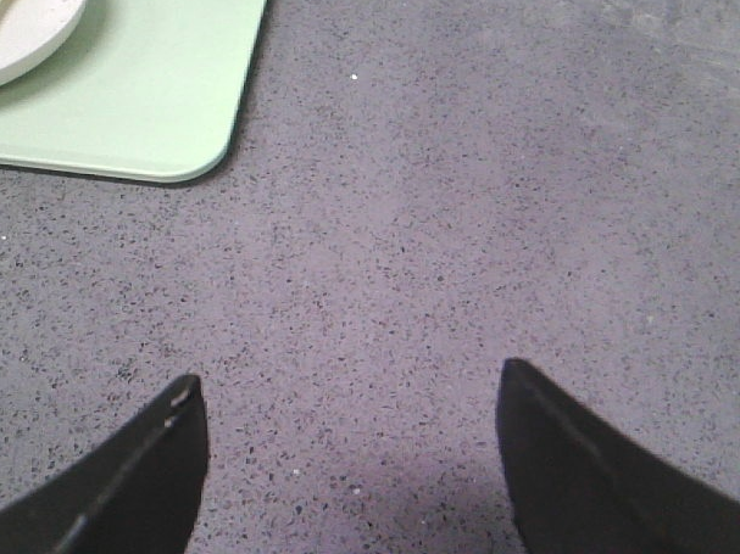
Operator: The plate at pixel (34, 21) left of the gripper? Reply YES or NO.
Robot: YES.
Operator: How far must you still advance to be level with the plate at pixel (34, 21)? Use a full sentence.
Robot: Depth-wise, along the approach, the plate at pixel (34, 21) lies in front of the fingers by 13.6 inches.
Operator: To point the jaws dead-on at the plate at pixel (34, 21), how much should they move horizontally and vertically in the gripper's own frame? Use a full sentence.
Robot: It's 8.6 inches to the left and 2.8 inches up in the gripper's frame.
